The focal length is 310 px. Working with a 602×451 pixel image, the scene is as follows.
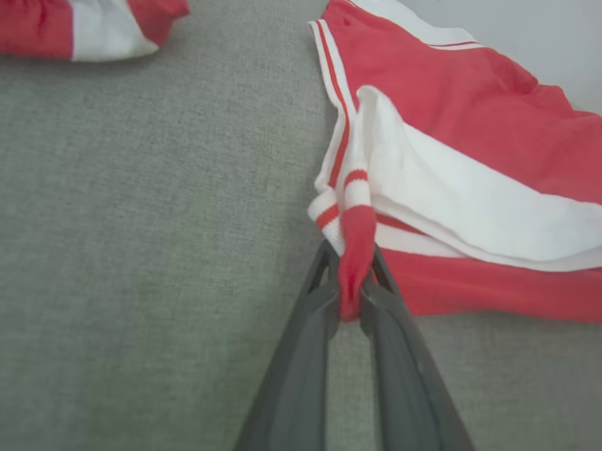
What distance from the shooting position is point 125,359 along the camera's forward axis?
0.093 m

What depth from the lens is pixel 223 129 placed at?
0.140 metres

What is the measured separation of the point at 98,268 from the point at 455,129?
7.96 inches

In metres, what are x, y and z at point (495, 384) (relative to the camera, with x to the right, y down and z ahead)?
(0.087, 0.071, 0.122)

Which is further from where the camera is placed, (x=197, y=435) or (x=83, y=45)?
(x=83, y=45)

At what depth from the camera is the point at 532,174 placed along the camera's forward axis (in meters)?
0.194

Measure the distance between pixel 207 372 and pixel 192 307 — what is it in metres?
0.021

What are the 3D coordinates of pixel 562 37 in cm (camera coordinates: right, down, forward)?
(49.3, -36.0, 51.3)

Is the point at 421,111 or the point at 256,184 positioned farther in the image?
the point at 421,111

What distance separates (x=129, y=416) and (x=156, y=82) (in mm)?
130

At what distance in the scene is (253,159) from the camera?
0.137 m

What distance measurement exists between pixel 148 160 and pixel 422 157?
0.126 meters

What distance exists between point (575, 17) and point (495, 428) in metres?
0.730

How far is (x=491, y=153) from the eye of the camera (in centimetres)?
19.2

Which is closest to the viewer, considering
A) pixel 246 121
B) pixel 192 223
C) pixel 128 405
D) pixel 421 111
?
pixel 128 405

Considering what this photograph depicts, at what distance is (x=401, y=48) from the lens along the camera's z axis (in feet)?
0.705

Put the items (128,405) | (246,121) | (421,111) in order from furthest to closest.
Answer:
(421,111)
(246,121)
(128,405)

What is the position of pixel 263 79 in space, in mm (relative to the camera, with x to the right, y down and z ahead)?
(-19, -76, 163)

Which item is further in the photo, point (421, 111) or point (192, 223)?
point (421, 111)

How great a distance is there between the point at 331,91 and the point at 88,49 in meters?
0.107

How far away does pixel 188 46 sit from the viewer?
160mm

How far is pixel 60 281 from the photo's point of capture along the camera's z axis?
98 millimetres

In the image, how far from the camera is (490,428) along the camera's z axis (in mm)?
112
